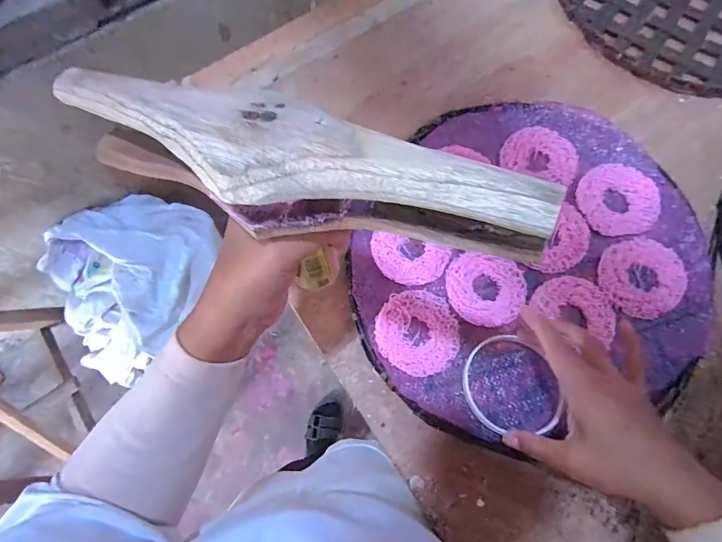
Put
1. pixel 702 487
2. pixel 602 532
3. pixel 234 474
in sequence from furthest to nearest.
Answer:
pixel 234 474 → pixel 602 532 → pixel 702 487

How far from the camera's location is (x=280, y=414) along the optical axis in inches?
50.60

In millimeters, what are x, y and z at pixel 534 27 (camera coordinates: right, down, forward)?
(211, -295, 512)

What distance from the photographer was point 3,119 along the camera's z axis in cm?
73.3

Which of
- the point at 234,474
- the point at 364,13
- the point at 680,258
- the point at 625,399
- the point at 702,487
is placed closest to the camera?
the point at 702,487

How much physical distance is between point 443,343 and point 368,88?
302 millimetres

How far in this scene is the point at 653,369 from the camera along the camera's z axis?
397 mm

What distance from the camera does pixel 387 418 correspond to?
1.317ft

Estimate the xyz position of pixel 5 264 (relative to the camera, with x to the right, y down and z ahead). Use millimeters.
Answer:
(-838, -15, 992)

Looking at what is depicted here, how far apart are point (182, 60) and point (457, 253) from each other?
72.2 centimetres

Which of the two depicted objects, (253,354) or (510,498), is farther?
(253,354)

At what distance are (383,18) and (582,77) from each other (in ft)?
0.803

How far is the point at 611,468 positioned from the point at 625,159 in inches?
12.59

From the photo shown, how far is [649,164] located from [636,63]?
0.139m

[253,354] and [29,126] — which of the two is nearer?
[29,126]

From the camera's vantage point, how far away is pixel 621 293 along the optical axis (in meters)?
0.417

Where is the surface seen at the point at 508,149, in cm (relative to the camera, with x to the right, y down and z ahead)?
(16.0, -13.3, 45.9)

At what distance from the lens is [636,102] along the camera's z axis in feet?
1.607

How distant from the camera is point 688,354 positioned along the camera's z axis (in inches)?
15.72

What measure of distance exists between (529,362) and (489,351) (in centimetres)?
3.9

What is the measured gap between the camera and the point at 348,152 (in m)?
0.181

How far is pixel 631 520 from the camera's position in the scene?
377 mm

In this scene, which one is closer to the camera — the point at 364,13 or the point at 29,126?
the point at 364,13
